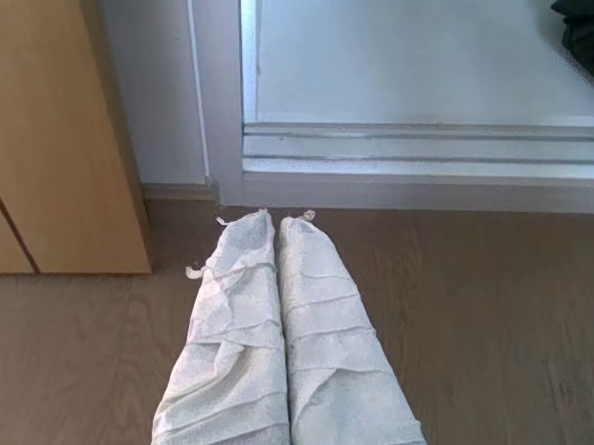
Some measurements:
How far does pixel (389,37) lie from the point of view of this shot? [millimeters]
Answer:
1048
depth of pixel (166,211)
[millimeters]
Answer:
901
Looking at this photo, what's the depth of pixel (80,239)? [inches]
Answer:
30.6
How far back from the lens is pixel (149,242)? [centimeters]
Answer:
81.9
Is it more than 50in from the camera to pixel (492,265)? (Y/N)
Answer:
N
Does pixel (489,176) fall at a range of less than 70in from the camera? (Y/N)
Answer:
Y
